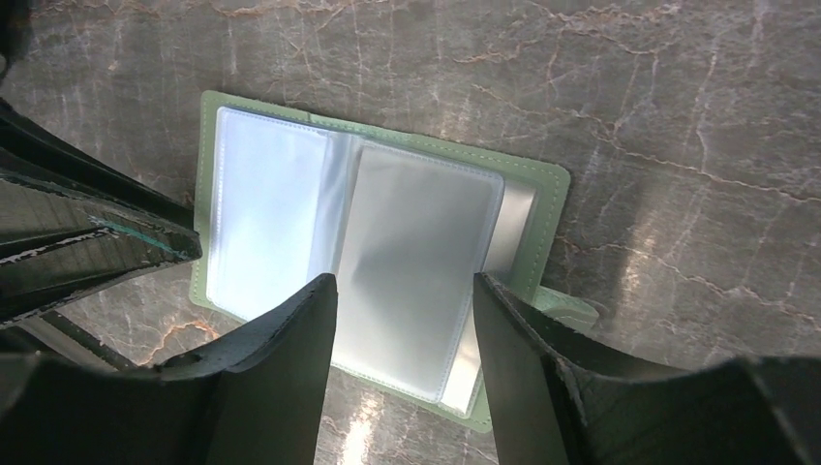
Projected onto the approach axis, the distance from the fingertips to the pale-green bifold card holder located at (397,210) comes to 1.1 inches.
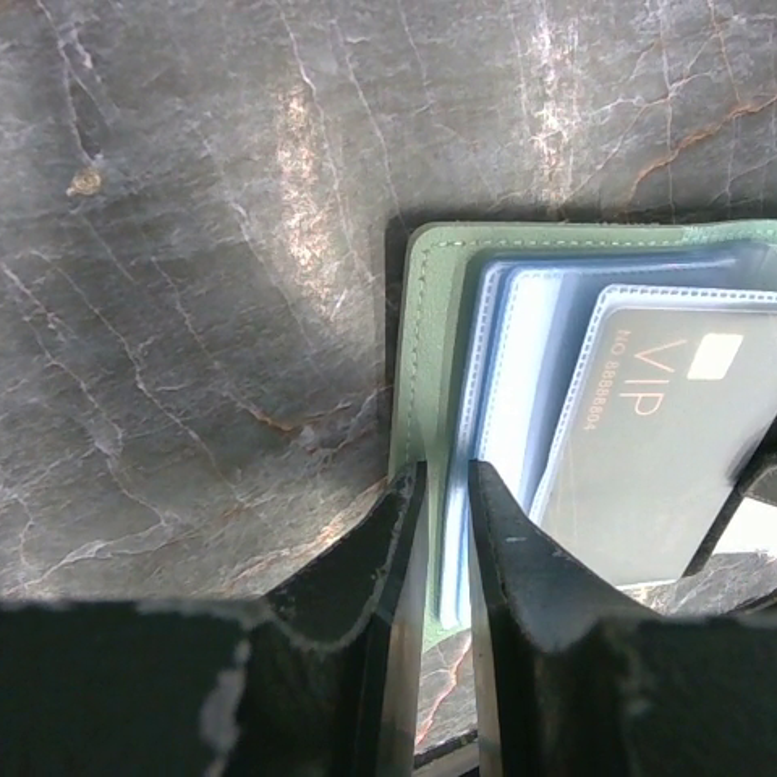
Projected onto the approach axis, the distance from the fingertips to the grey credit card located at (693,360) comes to 0.6 inches.
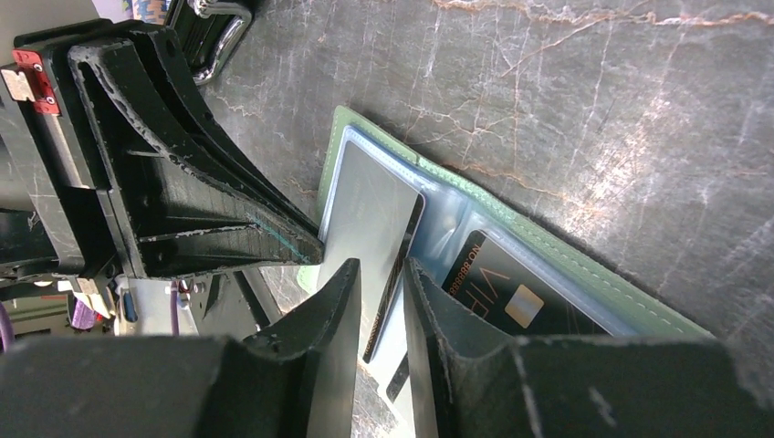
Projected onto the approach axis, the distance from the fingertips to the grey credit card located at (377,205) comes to 1.0 inches.
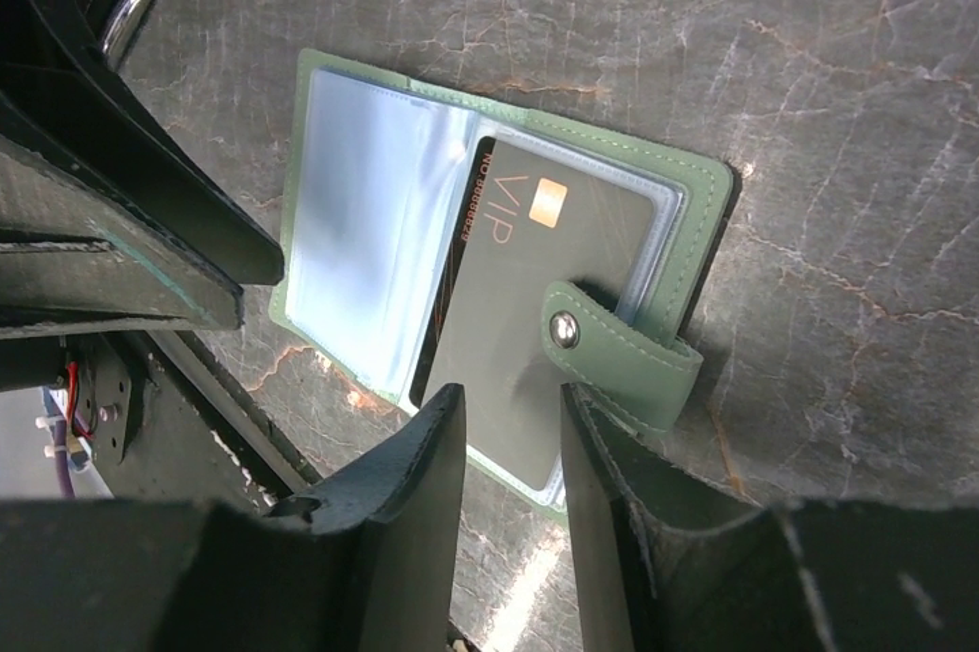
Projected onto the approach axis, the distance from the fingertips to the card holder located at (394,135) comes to 2.9 inches.
